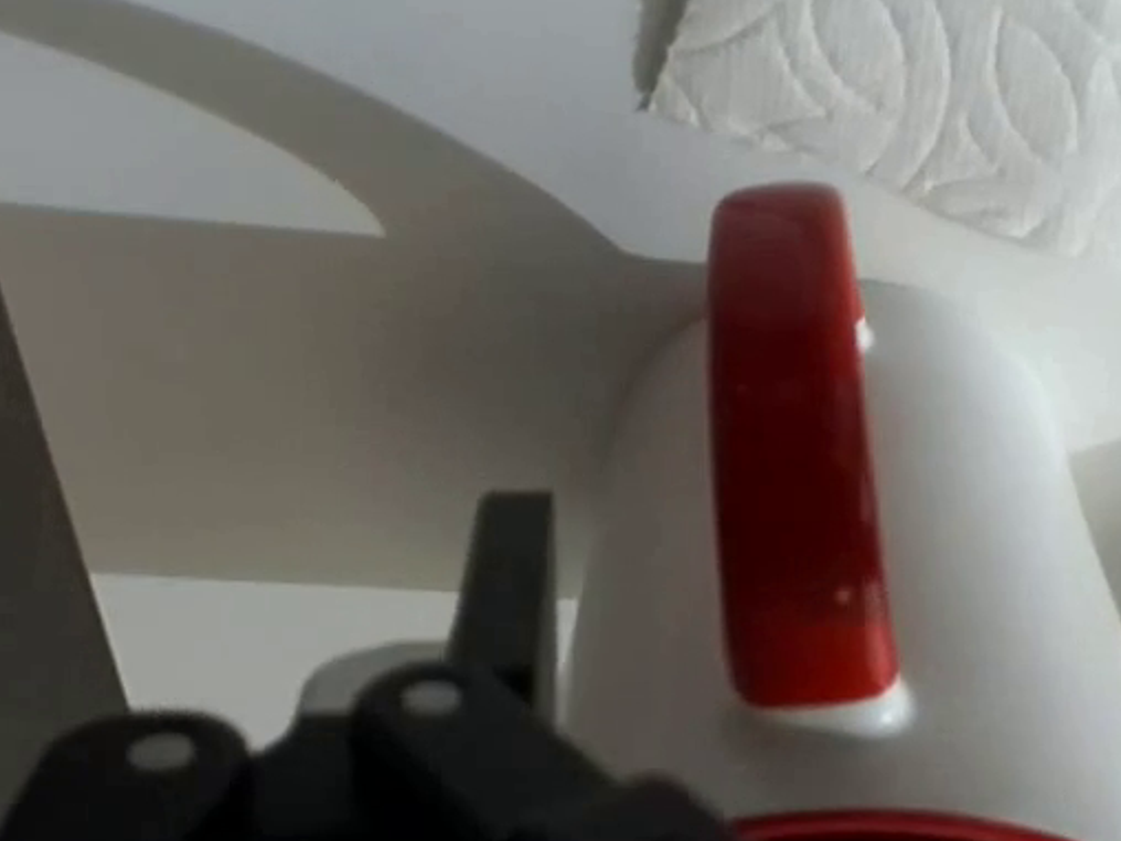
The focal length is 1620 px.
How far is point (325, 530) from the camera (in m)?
0.29
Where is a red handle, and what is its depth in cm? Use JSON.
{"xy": [799, 535], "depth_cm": 15.5}
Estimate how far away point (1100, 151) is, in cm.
22.7
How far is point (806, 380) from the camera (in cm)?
15.8
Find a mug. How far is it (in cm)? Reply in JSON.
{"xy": [848, 641], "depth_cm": 15.6}
